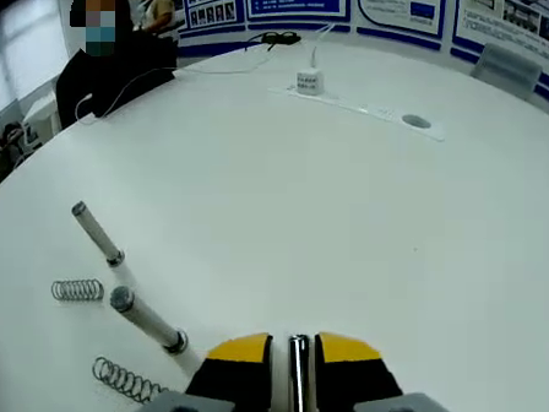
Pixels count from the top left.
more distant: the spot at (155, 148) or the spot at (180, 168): The spot at (155, 148).
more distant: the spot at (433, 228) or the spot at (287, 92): The spot at (287, 92).
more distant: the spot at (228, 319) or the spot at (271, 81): The spot at (271, 81).
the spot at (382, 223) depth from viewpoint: 7.1 inches.
